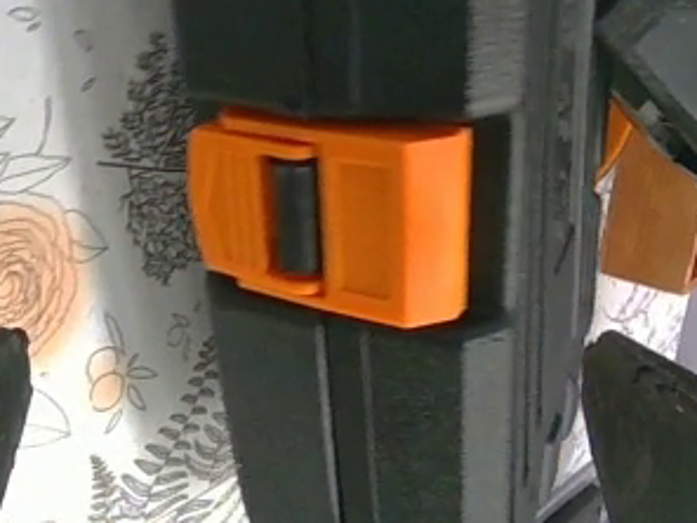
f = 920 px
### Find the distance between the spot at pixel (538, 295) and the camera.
0.191 metres.

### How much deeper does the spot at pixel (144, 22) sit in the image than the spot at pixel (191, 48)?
0.044 metres.

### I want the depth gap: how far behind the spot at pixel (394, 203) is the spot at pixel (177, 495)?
0.103 metres.

